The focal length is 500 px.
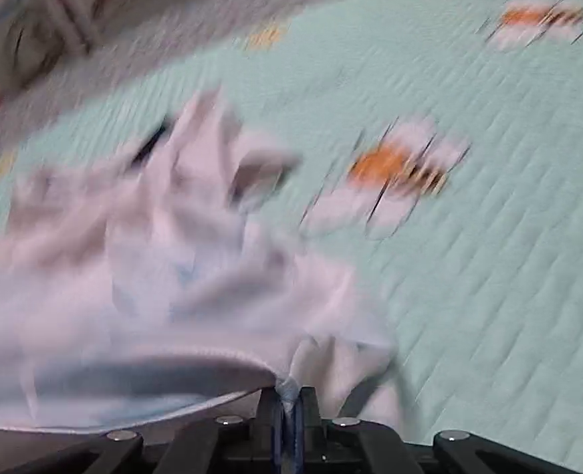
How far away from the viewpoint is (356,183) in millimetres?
376

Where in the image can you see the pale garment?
[159,270]

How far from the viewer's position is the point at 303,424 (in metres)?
0.10

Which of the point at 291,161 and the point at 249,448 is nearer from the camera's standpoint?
the point at 249,448

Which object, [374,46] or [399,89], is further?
[374,46]

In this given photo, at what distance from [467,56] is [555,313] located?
0.35 meters

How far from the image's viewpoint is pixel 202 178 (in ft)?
1.35

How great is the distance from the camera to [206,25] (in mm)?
1088

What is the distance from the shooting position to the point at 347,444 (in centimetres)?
9.6

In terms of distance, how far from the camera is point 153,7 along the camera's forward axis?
226.2 cm

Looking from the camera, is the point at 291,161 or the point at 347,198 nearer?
the point at 347,198

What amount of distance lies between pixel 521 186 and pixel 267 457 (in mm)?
278

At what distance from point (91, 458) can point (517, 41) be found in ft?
1.80

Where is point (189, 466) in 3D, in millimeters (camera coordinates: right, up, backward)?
(-17, -38, -75)

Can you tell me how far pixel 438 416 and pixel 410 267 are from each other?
0.332ft

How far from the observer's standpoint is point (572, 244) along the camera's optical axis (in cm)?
25.3

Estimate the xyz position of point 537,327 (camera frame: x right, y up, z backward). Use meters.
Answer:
(0.123, -0.043, -0.224)

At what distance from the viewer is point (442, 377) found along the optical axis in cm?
22.6
